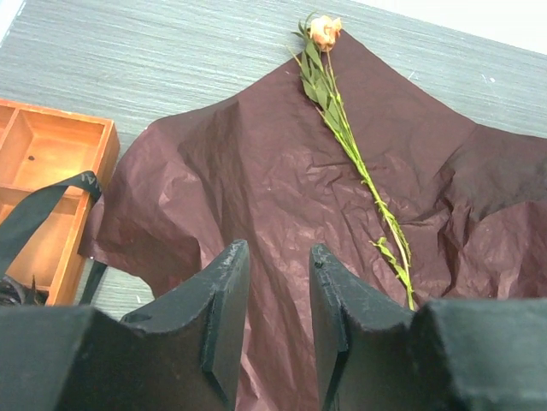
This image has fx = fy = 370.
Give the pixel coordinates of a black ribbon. (14,235)
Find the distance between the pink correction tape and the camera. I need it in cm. The camera can't see the pink correction tape from here.
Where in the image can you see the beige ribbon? I can't answer that: there isn't a beige ribbon in the photo.
